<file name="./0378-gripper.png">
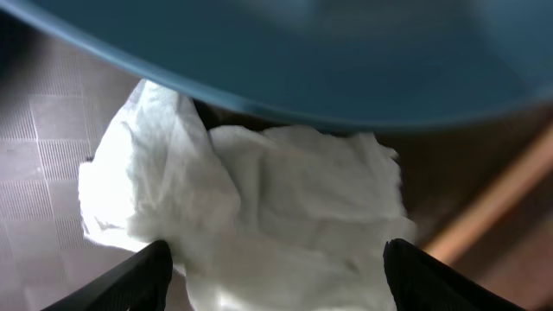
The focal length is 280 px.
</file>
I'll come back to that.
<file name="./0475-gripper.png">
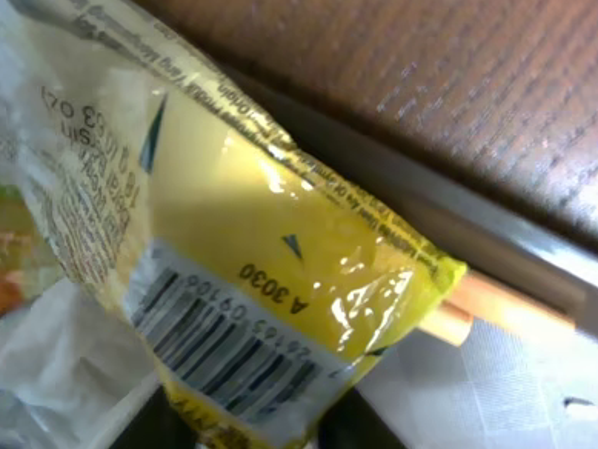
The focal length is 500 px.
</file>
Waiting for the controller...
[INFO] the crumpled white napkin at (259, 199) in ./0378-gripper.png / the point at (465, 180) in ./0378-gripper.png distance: 9.9 cm.
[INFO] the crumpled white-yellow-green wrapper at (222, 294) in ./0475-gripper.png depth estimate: 7.0 cm.
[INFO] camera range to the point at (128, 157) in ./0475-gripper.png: 6.9 cm.
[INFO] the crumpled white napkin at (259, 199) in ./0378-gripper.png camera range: 9.3 cm.
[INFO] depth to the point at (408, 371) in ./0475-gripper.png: 10.8 cm.
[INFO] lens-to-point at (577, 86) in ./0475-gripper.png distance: 9.0 cm.
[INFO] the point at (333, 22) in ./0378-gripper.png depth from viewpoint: 8.5 cm.
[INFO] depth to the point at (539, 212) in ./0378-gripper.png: 15.7 cm.
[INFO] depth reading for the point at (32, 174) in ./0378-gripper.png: 8.1 cm.
